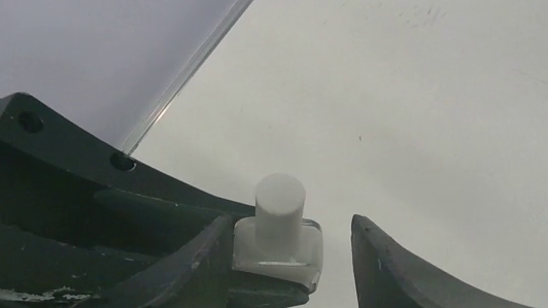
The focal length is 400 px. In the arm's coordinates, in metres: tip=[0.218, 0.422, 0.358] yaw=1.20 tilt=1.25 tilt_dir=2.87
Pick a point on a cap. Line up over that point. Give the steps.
Cap: at (279, 202)
Where the gripper would land: (292, 225)
Gap right in the image ≈ 0.005 m (as if seen from straight overhead; perspective puts the point's pixel left of the landing spot)
Gap up in the image ≈ 0.001 m
Image right, in the arm's axes = (cos(yaw), sin(yaw)) = (cos(1.20), sin(1.20)) = (0.362, 0.932)
Image up, in the arm's axes = (-sin(yaw), cos(yaw)) = (-0.932, 0.362)
Move = gap right * image right + gap up * image up = 0.005 * (0.362, 0.932) + 0.001 * (-0.932, 0.362) = (0.001, 0.005) m
Target = tip + move = (0.218, 0.422) + (0.001, 0.005) = (0.219, 0.427) m
Distance to move = sqrt(0.001^2 + 0.005^2) = 0.005 m
Lined up before the move (within 0.02 m)? 0.005 < 0.02, so yes
